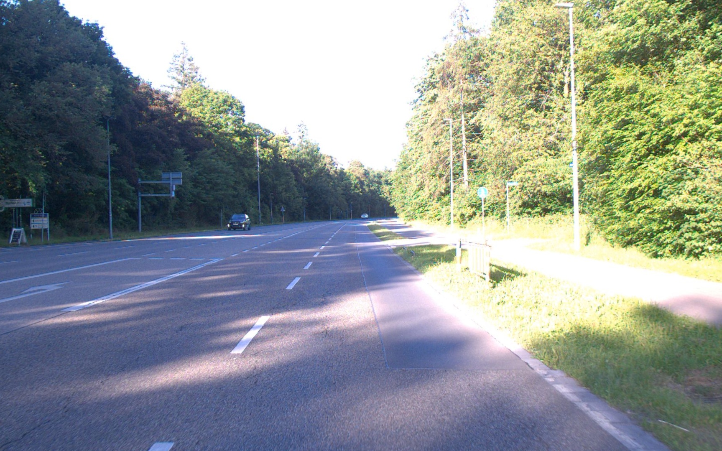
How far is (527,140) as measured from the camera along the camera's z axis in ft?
147

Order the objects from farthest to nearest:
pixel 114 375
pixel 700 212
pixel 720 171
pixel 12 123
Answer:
pixel 12 123 > pixel 700 212 > pixel 720 171 > pixel 114 375

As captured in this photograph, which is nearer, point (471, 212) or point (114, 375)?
point (114, 375)

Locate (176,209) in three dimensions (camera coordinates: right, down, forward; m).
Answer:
(-19.79, -1.61, 72.40)

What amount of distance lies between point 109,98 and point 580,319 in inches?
1651

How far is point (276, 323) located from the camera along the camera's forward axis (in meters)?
9.91

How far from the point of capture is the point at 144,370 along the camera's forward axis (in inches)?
268

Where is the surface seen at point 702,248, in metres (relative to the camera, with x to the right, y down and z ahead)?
(8.28, 0.52, 16.39)

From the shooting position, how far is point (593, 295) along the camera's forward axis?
12.9 meters

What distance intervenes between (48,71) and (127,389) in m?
42.9

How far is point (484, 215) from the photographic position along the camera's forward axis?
5131 centimetres

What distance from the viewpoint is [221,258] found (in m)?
25.1

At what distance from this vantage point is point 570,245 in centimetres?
2592

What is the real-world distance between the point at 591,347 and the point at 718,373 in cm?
146

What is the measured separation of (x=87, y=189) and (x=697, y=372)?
1705 inches

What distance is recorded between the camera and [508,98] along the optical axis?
160 feet

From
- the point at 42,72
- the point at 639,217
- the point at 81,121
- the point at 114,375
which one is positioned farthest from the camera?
the point at 42,72

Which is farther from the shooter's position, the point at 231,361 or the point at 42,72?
the point at 42,72

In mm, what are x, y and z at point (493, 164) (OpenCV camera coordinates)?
(10259, -4487, 52421)

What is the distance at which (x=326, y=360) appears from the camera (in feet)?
24.4

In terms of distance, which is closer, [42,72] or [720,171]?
[720,171]

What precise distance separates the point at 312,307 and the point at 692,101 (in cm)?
1222

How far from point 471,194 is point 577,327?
41.8 meters
